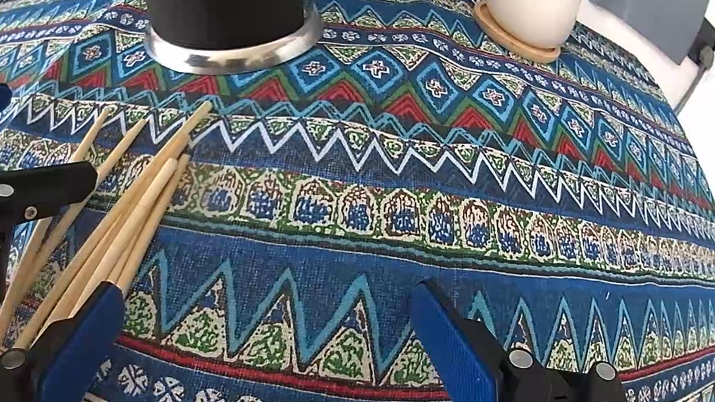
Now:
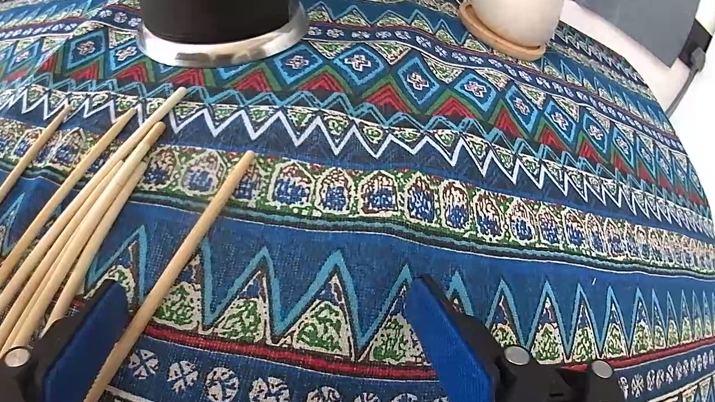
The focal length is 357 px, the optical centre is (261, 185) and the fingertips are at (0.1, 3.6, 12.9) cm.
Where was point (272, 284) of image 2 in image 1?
[297, 308]
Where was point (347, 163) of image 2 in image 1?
[368, 179]
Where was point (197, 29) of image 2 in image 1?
[209, 34]
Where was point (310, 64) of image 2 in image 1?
[327, 70]
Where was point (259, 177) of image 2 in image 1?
[280, 194]
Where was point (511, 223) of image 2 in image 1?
[530, 239]
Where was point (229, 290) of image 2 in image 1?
[253, 316]
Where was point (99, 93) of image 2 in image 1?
[108, 103]
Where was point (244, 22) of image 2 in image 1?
[259, 27]
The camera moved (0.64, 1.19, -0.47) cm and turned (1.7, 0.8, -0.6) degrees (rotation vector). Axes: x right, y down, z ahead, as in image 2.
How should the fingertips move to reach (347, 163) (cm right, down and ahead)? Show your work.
Match in image 1: (368, 179)
Lens distortion: small
Without the rotation = (368, 179) rotated by (-1.7, -0.8, 0.6) degrees = (363, 191)
Shift in y = 191 − 163 = 28 px
Pixels from centre = 191 − 185 = 6 px
Depth = (focal length × move down − pixels from centre × move ahead) ÷ shift = (357 × 1.19 − 6 × (-0.47)) ÷ 28 = (424.83 − (-2.82)) ÷ 28 = 427.65 ÷ 28 = 15.3 cm
Right of the camera = (x − centre x) × depth ÷ focal length = (347 − 261) × 15.3 ÷ 357 = 3.7 cm
Down from the camera = (y − centre y) × depth ÷ focal length = (163 − 185) × 15.3 ÷ 357 = -0.9 cm
Offset = (right, down, depth) − fingertips = (3.7, -0.9, 15.3) − (0.1, 3.6, 12.9) = (3.6, -4.5, 2.4) cm
Between the fingers? no
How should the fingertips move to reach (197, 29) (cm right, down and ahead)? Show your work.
Match in image 1: (209, 34)
Lens distortion: too large to triangulate
Depth ≈ 18.6 cm
Right of the camera ≈ -3.6 cm
Down from the camera ≈ -8.8 cm
Offset = (right, down, depth) − fingertips = (-3.6, -8.8, 18.6) − (0.1, 3.6, 12.9) = (-3.7, -12.4, 5.7) cm
Between the fingers? no
